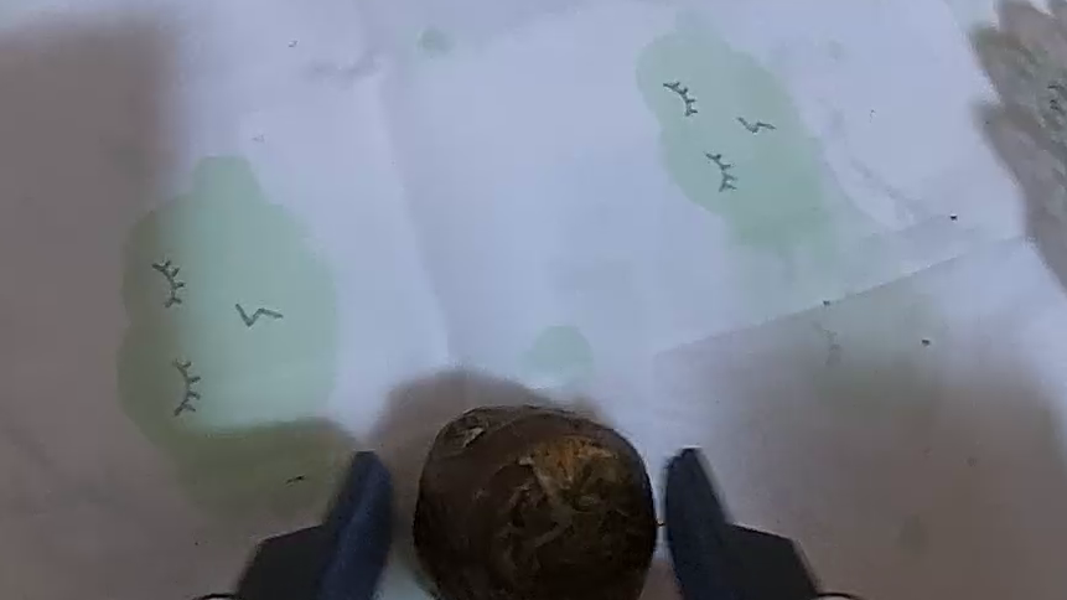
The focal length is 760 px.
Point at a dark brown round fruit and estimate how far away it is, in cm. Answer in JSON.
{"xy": [537, 517], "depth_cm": 10.6}
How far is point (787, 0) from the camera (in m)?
0.204
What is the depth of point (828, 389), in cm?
14.7
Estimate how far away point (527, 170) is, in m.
0.160
